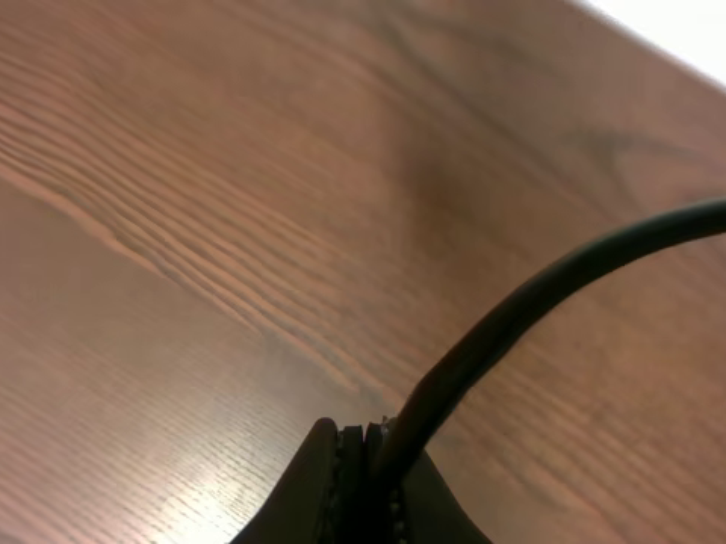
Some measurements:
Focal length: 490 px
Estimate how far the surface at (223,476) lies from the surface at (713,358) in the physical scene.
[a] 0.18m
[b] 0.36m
b
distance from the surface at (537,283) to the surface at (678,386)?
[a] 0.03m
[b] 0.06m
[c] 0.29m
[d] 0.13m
d
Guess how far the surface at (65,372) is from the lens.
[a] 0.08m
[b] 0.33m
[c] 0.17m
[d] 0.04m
b
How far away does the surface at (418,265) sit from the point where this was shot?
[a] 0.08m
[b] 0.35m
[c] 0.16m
b
